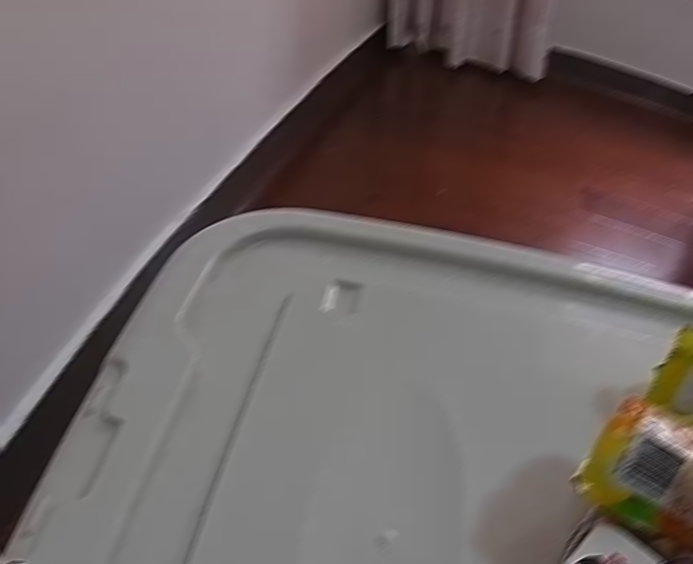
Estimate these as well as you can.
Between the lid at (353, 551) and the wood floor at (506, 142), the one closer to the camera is the lid.
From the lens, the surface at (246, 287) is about 374 mm away.
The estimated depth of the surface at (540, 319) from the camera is 375 mm.
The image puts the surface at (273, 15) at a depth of 1039 mm.
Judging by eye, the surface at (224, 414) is 297 mm from the camera.
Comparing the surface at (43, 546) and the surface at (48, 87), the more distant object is the surface at (48, 87).
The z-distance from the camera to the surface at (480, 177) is 1300 mm.
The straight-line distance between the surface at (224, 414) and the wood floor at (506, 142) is 1309 mm.
